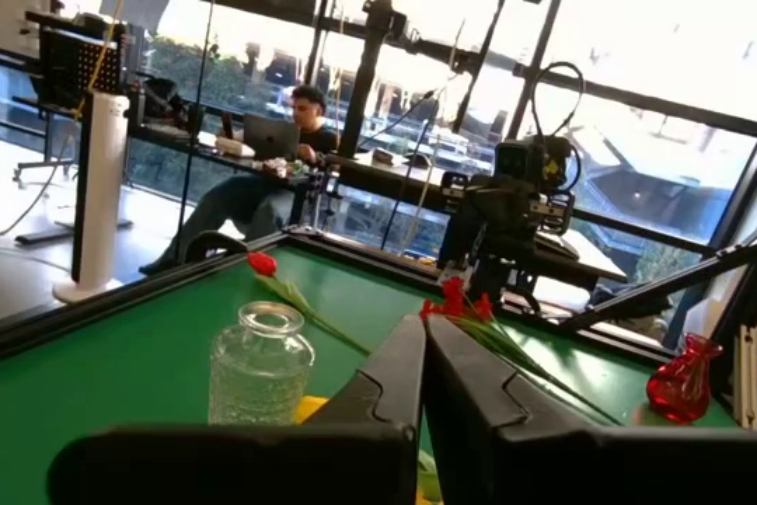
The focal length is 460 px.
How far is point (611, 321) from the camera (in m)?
0.802
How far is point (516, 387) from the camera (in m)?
0.068
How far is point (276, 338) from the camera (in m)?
0.326
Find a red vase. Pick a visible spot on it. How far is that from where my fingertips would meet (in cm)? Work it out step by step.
Where the fingertips would meet: at (423, 336), depth ≈ 11.0 cm
Red vase: at (677, 387), depth ≈ 57.9 cm
Forward = object depth - fingertip depth = 57.9 - 11.0 = 46.9 cm
Right of the fingertips ≈ 37.3 cm
Down from the fingertips ≈ 15.0 cm
Straight-line distance = √(forward² + right² + down²) = √(46.9² + 37.3² + 15.0²) = 61.8 cm
